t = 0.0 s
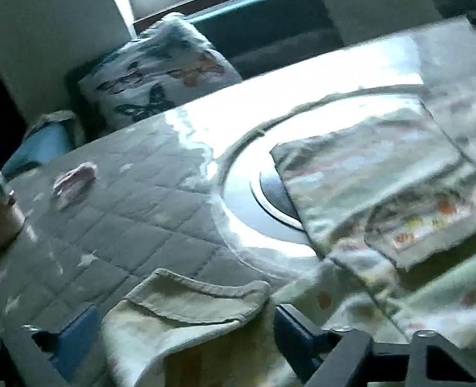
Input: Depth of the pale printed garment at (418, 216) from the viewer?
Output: About 9.6 inches from the camera.
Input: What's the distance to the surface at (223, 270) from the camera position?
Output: I'd say 10.7 inches.
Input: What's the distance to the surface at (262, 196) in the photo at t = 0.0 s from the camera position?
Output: That's 13.4 inches.
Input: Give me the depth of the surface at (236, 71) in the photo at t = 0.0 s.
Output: Roughly 73.1 inches.
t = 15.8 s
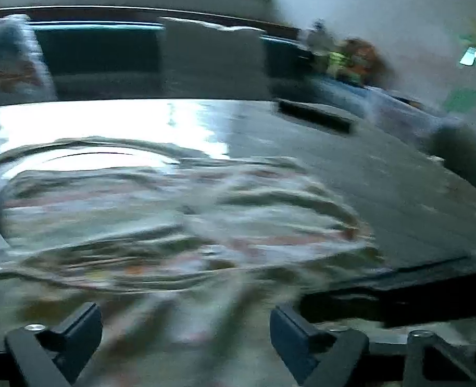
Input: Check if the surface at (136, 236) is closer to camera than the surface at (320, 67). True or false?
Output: True
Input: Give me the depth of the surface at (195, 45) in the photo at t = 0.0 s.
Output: It's roughly 65.9 inches from the lens.
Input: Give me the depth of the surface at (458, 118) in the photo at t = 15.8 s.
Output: I'd say 63.0 inches.
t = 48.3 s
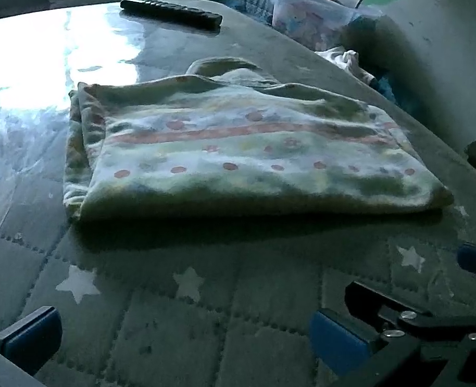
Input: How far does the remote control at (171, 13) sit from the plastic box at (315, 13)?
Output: About 44.0 inches apart.
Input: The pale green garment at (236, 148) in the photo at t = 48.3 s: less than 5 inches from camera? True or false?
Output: False
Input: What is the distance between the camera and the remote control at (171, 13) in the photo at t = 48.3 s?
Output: The remote control at (171, 13) in the photo at t = 48.3 s sits about 21.7 inches away.
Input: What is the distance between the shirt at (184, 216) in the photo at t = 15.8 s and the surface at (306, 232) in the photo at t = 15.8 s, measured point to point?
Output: I'd say 4.5 inches.
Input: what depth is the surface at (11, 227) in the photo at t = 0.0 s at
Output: I'd estimate 16.9 inches.
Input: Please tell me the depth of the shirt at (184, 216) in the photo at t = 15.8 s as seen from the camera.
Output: Roughly 13.7 inches from the viewpoint.
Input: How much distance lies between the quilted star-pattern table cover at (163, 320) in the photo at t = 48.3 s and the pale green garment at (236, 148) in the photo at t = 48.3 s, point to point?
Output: 5.6 inches
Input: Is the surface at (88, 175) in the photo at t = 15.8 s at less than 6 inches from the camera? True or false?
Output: False
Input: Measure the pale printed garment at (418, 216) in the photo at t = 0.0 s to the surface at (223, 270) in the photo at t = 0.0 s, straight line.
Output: Estimated: 5.6 inches.
